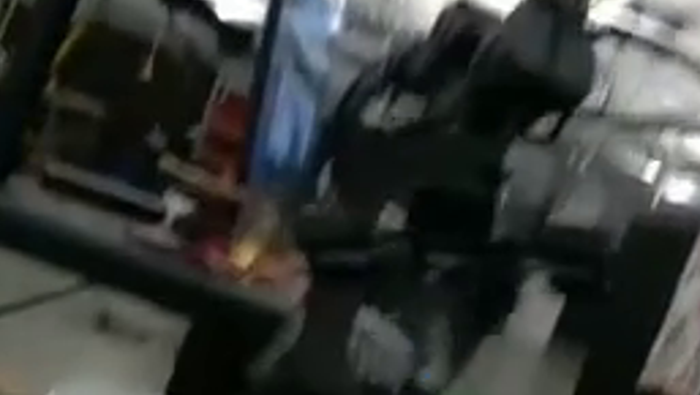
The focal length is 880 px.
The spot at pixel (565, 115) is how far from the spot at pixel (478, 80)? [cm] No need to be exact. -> 6
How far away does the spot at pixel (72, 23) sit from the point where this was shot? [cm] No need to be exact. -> 116
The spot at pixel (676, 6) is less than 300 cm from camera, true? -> no
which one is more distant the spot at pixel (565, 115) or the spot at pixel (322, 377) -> spot at pixel (322, 377)
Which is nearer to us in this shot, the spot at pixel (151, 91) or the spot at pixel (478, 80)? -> spot at pixel (478, 80)
